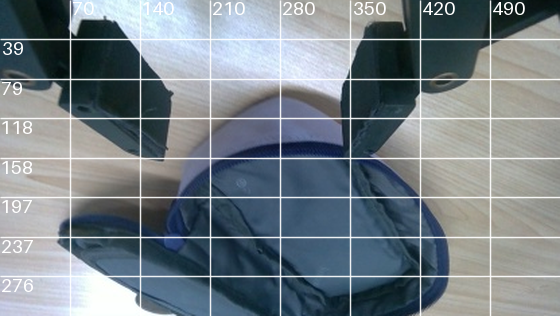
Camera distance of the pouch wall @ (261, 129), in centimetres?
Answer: 14.4 cm.
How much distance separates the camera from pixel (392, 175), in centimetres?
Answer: 15.6 cm.
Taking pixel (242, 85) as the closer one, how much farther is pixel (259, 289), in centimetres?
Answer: 7.1 cm.
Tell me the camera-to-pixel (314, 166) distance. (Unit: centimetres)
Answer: 18.5 cm.
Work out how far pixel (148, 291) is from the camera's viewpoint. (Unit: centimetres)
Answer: 21.4 cm.
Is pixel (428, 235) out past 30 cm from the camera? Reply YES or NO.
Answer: NO.
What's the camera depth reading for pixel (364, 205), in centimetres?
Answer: 20.6 cm.
